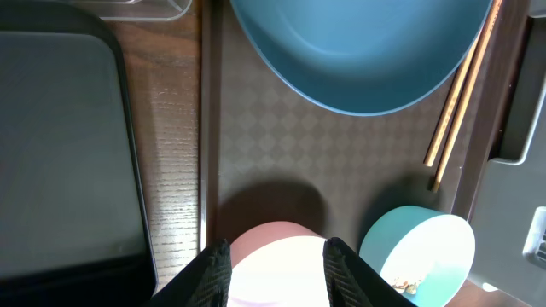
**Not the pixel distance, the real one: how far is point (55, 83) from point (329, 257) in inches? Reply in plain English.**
The estimated distance from point (329, 257) to point (55, 83) is 7.4 inches.

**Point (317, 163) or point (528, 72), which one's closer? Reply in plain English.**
When point (528, 72) and point (317, 163) are compared by distance to the camera, the closer is point (317, 163).

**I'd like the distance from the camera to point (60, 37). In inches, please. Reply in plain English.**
Point (60, 37) sits 6.4 inches from the camera.

